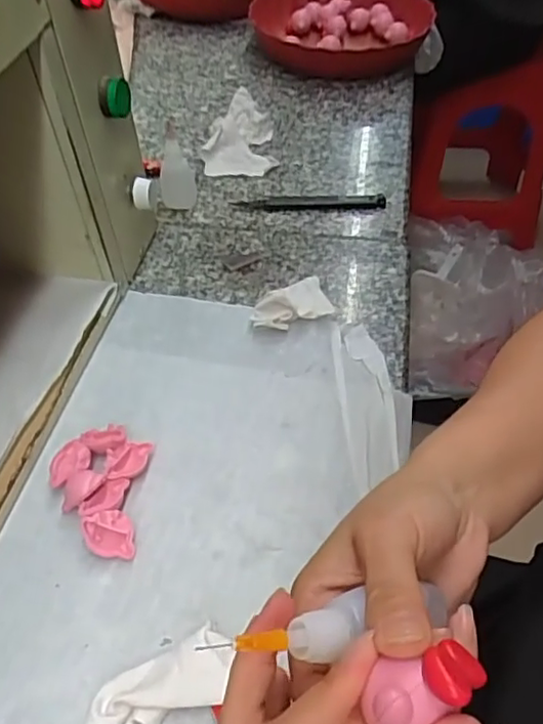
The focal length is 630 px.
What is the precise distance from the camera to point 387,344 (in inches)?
20.60

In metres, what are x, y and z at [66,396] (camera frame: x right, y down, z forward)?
(-0.156, 0.027, 0.487)

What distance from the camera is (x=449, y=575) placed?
0.235 meters

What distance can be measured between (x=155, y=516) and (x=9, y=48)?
290 millimetres

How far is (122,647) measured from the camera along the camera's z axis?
1.174ft

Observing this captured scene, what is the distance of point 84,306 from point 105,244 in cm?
5.4

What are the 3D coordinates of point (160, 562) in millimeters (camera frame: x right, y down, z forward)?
(-71, 128, 396)

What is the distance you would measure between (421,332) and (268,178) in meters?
0.659

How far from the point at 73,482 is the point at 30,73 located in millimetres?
265

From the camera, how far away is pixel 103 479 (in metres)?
0.413

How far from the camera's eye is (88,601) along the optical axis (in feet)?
1.245

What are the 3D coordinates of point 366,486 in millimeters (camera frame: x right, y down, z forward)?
(66, 88, 432)

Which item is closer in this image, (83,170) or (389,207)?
(83,170)

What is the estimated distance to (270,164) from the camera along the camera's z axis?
2.369ft

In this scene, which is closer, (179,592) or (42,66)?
(179,592)

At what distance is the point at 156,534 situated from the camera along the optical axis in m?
0.410

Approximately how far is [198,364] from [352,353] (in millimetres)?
127

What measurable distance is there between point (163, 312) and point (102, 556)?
0.767 ft

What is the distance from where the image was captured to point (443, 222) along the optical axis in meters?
1.613

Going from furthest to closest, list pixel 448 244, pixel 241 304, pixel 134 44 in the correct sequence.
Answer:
pixel 448 244 → pixel 134 44 → pixel 241 304

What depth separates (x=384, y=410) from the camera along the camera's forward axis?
473 millimetres

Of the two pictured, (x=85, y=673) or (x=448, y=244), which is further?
(x=448, y=244)

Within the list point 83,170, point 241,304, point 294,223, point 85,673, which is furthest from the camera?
point 294,223
